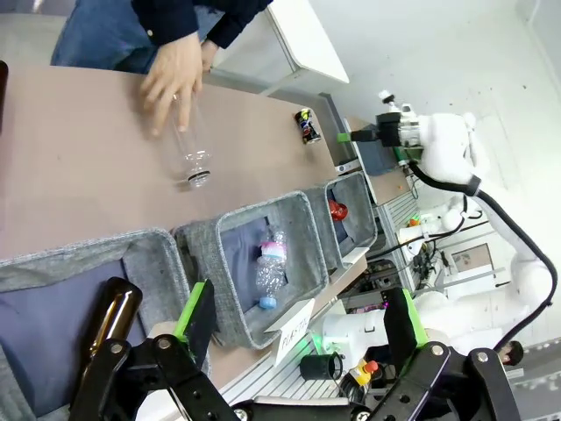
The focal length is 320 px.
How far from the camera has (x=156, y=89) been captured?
0.506 meters

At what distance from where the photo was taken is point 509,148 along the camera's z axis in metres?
2.398

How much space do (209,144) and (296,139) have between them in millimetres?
413

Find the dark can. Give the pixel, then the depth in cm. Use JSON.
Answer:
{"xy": [306, 125], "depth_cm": 108.6}

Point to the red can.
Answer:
[337,210]

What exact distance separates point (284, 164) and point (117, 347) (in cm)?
86.5

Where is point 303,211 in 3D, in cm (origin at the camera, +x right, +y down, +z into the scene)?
(4.2, -3.7, 79.4)

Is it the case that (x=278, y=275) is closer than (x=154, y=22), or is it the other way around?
(x=154, y=22)

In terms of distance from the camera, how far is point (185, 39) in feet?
1.568

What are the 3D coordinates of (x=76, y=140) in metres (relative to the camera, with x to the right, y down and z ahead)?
(-0.362, -0.148, 0.448)

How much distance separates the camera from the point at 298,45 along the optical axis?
130.4 centimetres

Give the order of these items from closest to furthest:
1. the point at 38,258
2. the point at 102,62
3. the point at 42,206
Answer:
the point at 38,258 → the point at 42,206 → the point at 102,62

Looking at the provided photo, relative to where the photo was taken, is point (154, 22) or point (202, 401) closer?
point (202, 401)

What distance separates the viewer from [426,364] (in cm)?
8.7

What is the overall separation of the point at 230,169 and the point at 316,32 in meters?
1.397

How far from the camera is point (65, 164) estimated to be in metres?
0.419

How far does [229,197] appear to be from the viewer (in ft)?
2.263

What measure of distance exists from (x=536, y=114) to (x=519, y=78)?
378 mm

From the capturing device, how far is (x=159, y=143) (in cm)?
59.3
